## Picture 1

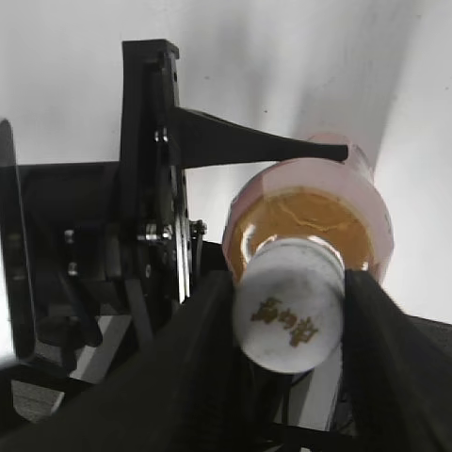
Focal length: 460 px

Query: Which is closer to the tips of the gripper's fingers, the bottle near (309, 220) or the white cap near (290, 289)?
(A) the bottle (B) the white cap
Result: B
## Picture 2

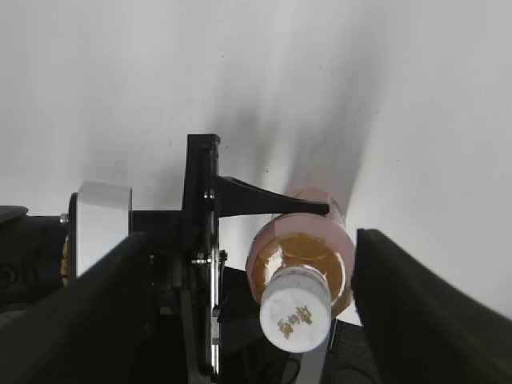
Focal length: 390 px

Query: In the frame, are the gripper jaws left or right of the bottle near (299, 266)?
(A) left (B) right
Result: A
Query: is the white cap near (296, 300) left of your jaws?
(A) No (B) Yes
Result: A
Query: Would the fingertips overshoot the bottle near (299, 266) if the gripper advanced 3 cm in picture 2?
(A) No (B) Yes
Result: A
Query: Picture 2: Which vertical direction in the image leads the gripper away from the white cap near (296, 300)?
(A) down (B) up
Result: B
